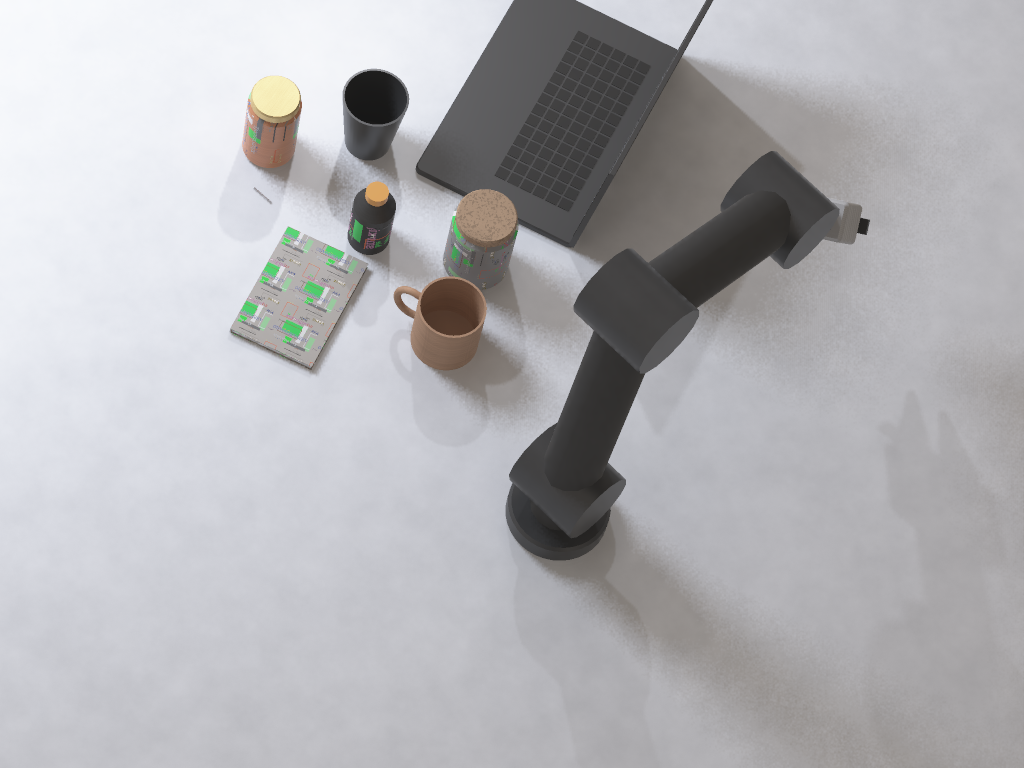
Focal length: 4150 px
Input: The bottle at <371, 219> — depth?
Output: 543 centimetres
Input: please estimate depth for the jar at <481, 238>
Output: 539 centimetres
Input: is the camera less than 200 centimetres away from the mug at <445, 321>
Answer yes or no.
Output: No
